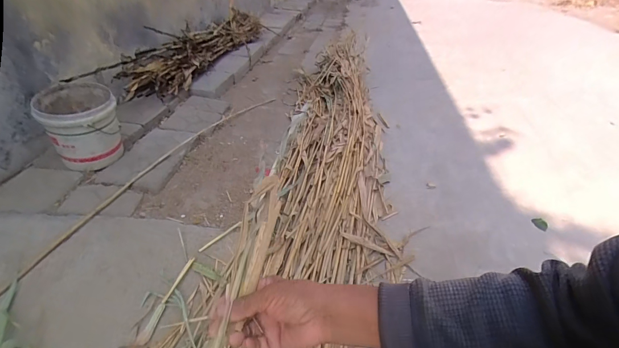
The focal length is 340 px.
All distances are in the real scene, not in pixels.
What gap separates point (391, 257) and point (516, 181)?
730mm

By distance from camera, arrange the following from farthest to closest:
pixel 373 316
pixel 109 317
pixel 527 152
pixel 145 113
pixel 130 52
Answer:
1. pixel 130 52
2. pixel 145 113
3. pixel 527 152
4. pixel 109 317
5. pixel 373 316

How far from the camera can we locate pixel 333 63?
2294mm

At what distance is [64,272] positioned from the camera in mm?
954

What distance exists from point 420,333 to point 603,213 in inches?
53.68

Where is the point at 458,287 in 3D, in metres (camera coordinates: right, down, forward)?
(0.155, 0.118, 0.353)

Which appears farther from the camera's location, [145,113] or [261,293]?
[145,113]

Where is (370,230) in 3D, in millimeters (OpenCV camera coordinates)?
(211, 195, 1174)

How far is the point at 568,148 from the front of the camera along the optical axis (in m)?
1.607

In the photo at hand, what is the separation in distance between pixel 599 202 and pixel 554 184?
156 mm

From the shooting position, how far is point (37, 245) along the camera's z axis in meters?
1.009

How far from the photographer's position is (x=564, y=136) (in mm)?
1697

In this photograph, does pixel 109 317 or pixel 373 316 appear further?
pixel 109 317

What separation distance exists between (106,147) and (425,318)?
137.2 cm

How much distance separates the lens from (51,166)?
135.4cm

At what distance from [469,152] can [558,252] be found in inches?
23.78

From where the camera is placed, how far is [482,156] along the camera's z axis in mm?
1559

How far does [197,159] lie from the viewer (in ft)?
5.240

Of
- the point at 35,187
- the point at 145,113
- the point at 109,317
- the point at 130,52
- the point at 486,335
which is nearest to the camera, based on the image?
the point at 486,335

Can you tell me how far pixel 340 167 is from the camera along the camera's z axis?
4.744ft

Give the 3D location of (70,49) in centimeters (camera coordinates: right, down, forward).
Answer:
(-110.0, -57.1, 153.6)

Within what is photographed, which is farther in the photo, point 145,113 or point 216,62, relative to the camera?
point 216,62

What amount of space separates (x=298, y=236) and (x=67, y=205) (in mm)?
836
